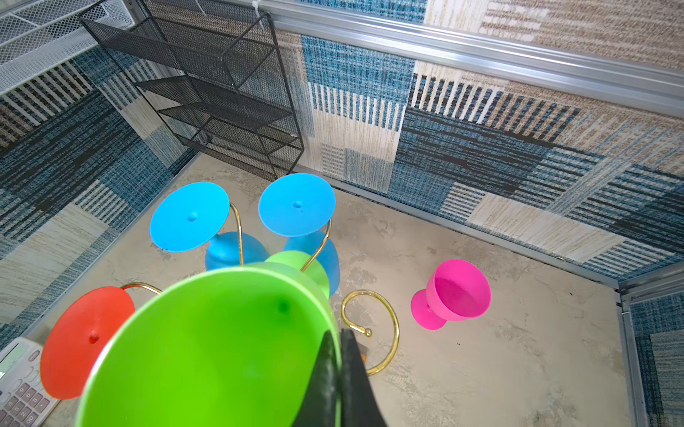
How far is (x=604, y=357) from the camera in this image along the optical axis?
45.4cm

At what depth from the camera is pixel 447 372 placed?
45.0cm

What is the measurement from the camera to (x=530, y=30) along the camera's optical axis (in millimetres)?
304

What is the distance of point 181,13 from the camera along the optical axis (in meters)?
0.469

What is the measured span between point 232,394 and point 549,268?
2.229 ft

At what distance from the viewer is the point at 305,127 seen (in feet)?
2.041

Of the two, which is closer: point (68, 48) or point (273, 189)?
point (273, 189)

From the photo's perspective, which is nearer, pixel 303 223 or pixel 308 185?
pixel 303 223

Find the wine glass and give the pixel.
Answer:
(207, 351)

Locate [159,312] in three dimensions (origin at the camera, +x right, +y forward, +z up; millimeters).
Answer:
(-64, 86, -34)

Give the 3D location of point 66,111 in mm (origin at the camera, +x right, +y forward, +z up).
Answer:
(-581, 513, 198)

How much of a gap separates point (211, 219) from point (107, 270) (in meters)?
0.567

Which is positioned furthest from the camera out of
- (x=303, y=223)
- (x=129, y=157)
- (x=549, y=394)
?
(x=129, y=157)

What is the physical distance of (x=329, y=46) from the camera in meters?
0.435

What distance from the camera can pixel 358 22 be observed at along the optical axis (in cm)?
34.0

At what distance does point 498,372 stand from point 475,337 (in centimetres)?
6.1

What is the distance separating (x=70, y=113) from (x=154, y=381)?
71.8cm

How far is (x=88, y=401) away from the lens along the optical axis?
0.066 metres
